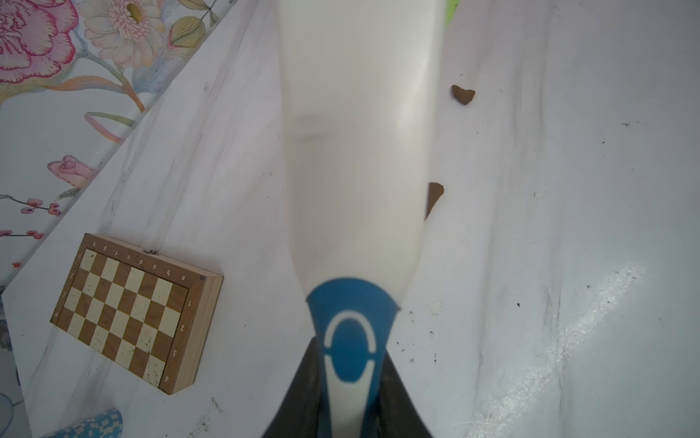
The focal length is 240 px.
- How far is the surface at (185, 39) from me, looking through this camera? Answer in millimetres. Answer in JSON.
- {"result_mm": 438}
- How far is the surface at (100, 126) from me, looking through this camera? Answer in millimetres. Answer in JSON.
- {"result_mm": 428}
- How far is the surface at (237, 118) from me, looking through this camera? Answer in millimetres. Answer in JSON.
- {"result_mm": 359}
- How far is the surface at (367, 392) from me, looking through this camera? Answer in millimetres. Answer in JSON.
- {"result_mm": 60}
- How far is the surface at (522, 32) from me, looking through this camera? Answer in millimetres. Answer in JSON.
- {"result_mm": 265}
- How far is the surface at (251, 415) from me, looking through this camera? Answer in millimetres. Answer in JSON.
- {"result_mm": 261}
